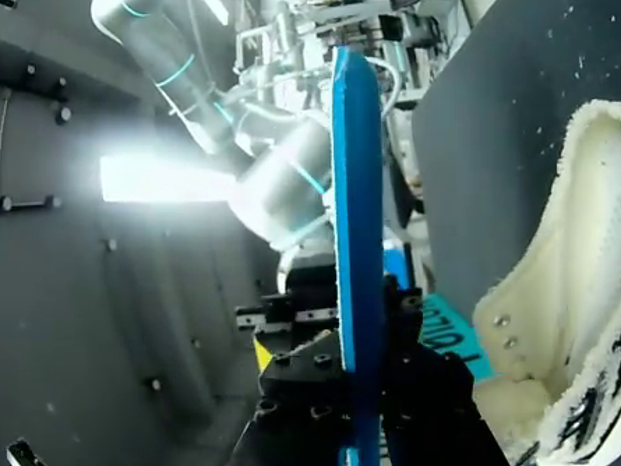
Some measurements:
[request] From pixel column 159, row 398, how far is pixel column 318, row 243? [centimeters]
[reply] 325.5 cm
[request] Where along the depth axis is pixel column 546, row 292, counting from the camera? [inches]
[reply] 4.9 in
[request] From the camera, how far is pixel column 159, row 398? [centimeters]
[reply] 250.0 cm
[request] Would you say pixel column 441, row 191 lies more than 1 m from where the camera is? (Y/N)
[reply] N
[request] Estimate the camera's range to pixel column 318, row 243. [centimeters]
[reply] 32.7 cm
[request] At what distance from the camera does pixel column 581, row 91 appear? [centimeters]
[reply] 11.1 cm
